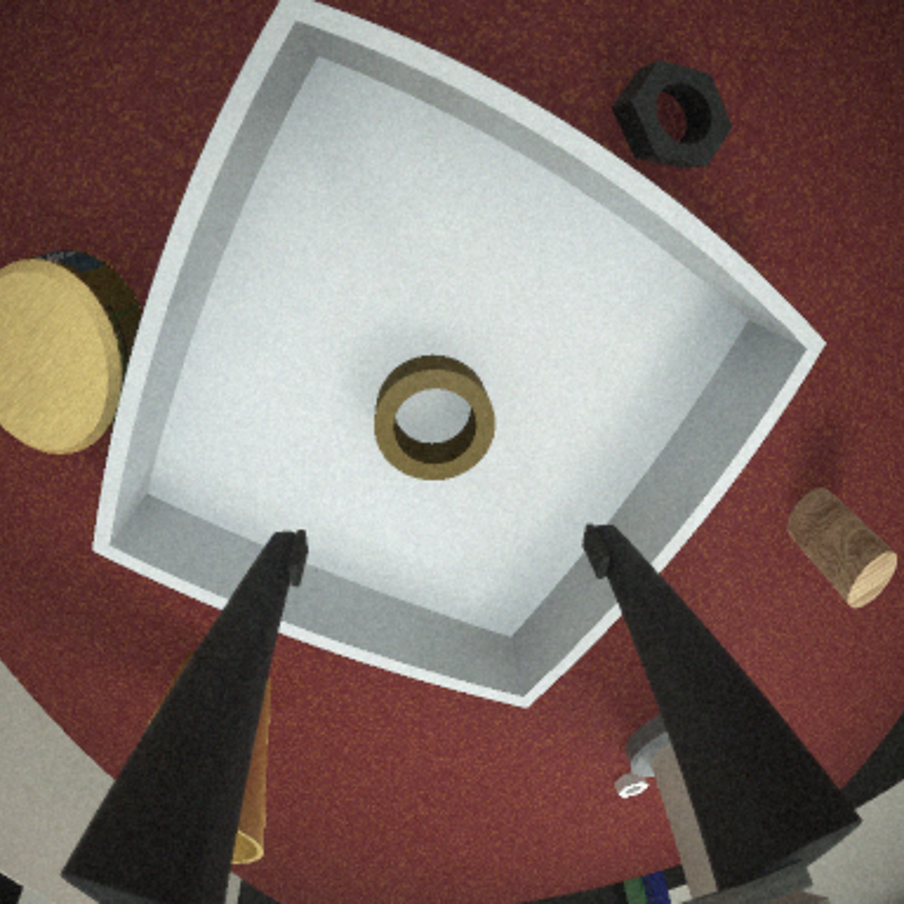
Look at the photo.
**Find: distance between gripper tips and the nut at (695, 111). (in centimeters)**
around 19 centimeters

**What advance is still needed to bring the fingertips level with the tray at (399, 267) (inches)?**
around 3 inches

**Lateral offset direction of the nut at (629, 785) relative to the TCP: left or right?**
right

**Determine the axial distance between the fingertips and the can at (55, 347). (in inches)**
around 2 inches

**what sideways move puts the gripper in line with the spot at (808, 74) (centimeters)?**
17 centimeters to the right

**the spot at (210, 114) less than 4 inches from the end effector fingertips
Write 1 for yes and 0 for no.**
0

